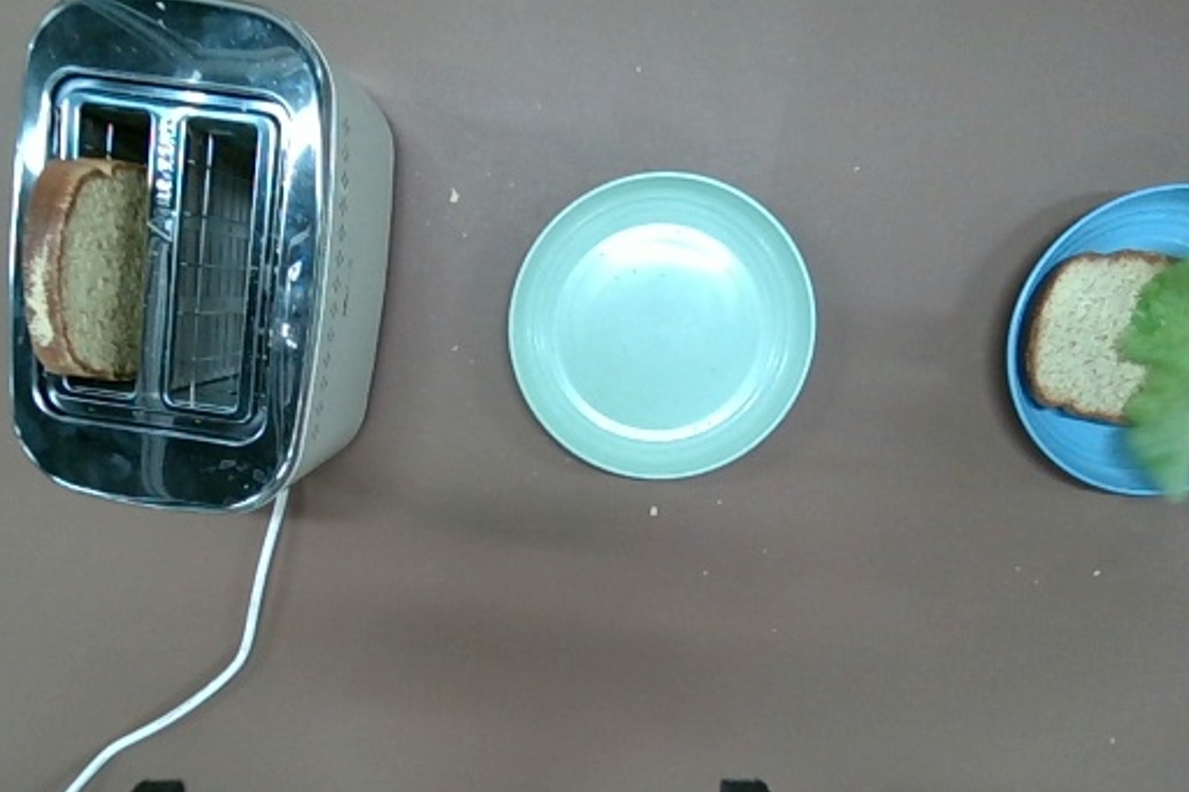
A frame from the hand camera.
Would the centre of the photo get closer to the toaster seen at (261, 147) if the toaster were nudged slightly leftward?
no
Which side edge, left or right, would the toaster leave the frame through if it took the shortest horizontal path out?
left
